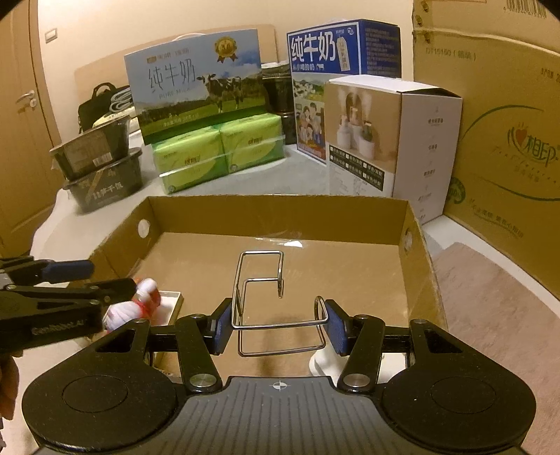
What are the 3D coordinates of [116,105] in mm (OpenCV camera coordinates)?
(-701, -587, 845)

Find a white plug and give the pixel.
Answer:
[324, 362]

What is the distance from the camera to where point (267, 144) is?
1.637ft

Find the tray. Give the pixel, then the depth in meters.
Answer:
(280, 210), 0.294 meters

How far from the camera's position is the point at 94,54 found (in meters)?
0.906

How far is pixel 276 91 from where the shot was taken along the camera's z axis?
522mm

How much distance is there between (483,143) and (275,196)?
0.884 ft

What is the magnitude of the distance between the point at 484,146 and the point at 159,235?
453 millimetres

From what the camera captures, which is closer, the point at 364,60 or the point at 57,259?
the point at 364,60

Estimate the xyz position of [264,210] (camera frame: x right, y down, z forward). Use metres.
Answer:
(-0.018, -0.036, 0.298)

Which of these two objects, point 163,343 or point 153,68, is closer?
point 163,343

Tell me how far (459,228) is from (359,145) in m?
0.191

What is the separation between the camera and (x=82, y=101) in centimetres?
101.0

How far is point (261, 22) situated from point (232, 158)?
1511 mm

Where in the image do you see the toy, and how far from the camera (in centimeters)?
(135, 308), 19.3 centimeters

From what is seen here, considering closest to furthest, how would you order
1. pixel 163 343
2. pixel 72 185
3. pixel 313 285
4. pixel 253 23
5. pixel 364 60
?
pixel 163 343 < pixel 313 285 < pixel 364 60 < pixel 72 185 < pixel 253 23

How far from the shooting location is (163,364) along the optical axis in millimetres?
183

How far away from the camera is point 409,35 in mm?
289

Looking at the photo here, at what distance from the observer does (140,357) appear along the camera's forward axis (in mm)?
62

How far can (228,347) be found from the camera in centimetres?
21.5

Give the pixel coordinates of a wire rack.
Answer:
(263, 291)
